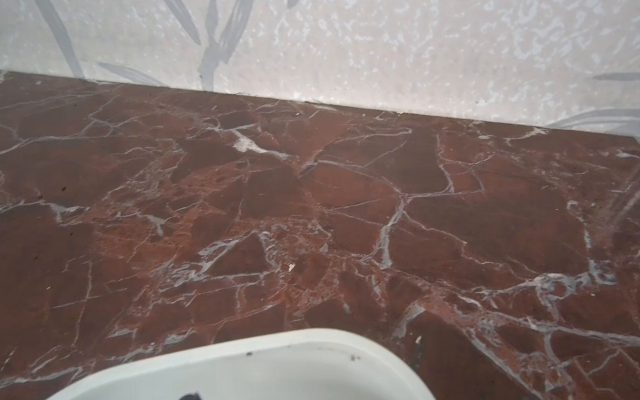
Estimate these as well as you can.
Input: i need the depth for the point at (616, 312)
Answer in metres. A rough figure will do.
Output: 0.19
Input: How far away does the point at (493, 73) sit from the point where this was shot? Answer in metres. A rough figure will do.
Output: 0.38
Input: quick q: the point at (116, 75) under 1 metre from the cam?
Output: Yes.
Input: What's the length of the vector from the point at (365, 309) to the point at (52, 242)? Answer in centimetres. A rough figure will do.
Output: 25
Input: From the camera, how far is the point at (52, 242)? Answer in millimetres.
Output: 269
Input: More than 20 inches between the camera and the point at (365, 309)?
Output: No.
